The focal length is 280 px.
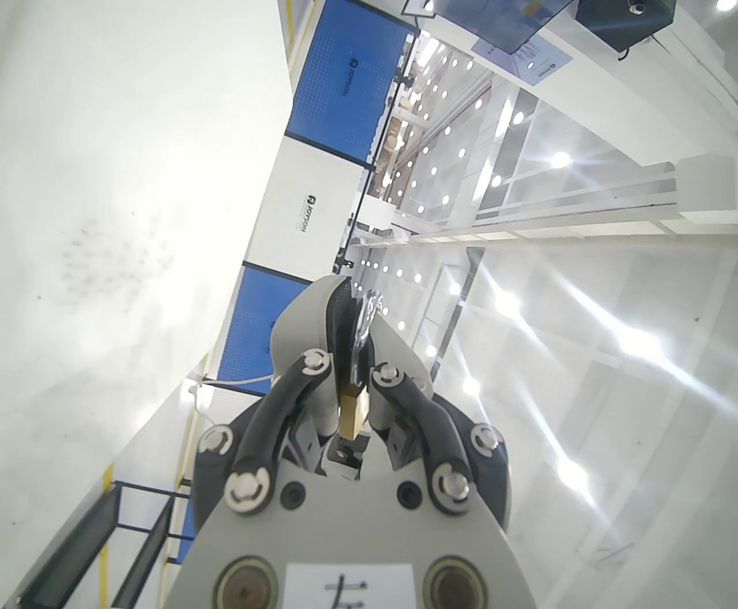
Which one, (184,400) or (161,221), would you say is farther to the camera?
(184,400)

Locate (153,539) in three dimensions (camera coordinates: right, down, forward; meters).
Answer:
(-1.270, 1.447, 1.566)

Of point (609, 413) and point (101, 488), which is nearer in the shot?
point (101, 488)

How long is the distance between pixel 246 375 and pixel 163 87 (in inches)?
144.39

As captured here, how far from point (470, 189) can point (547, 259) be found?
2.728 metres

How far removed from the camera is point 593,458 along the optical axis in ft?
15.383

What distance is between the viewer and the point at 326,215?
3.099m

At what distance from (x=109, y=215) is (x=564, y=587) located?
8045 millimetres

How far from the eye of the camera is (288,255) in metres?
3.154

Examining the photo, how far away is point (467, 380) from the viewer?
7073 millimetres

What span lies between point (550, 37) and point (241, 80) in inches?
134.19

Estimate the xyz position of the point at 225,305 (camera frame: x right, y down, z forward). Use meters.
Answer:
(-0.313, 0.000, 0.642)

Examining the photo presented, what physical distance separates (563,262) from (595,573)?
227.74 inches

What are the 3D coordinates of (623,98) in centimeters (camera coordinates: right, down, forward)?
(263.3, -205.4, 244.6)

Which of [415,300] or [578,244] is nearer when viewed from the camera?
[578,244]

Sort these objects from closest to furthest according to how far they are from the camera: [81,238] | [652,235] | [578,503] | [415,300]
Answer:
1. [81,238]
2. [652,235]
3. [578,503]
4. [415,300]

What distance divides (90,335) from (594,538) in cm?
740.1

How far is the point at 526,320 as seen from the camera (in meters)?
5.966

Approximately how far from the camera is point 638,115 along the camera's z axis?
2.539 m

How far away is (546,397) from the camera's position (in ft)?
17.818

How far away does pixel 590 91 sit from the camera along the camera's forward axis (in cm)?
258.5

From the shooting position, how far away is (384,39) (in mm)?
2725

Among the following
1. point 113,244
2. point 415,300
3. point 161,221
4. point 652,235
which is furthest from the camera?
point 415,300
